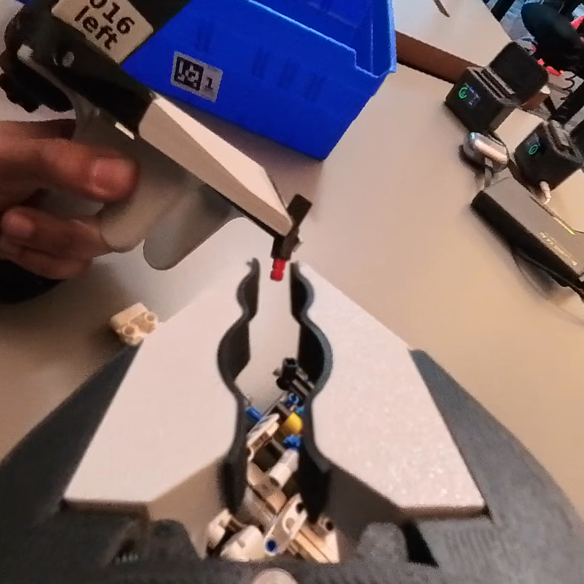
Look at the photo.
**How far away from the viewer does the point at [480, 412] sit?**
80 mm.

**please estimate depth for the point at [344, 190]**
403 mm.

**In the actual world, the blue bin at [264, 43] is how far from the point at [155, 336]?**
303 mm.

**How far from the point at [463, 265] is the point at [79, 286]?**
332 mm.

